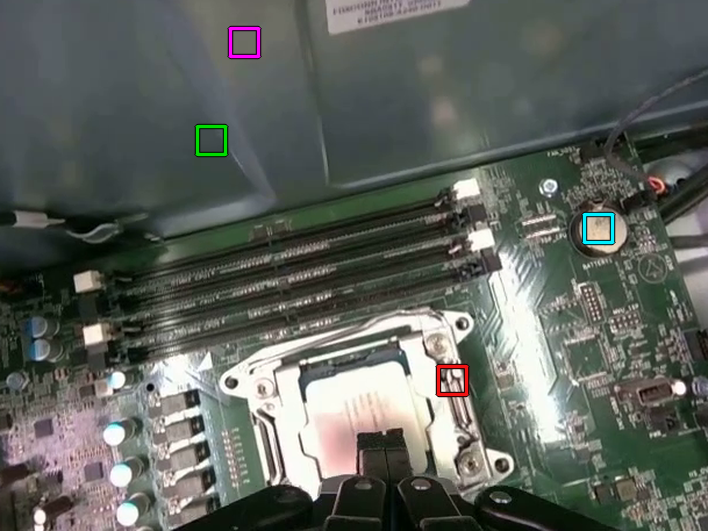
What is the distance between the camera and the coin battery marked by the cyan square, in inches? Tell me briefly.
About 7.3 inches.

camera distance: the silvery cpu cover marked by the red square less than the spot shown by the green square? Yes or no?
No.

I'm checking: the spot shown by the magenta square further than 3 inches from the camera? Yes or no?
Yes.

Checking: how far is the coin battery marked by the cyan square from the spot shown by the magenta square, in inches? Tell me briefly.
Estimated: 6.2 inches.

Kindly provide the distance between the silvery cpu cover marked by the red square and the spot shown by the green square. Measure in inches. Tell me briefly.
About 4.8 inches apart.

